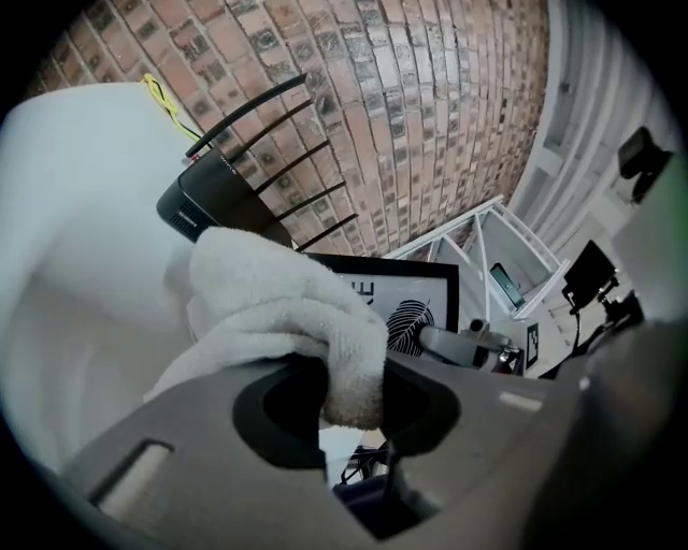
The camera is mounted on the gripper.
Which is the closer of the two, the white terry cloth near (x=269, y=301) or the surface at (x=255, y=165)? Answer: Looks like the white terry cloth near (x=269, y=301).
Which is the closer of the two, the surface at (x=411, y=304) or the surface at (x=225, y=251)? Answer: Looks like the surface at (x=225, y=251).
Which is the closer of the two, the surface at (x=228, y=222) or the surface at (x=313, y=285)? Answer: Looks like the surface at (x=313, y=285).
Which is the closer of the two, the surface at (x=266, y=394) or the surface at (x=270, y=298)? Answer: Looks like the surface at (x=266, y=394).
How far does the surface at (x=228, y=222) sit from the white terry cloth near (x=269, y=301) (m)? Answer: Around 0.145m, point to point.
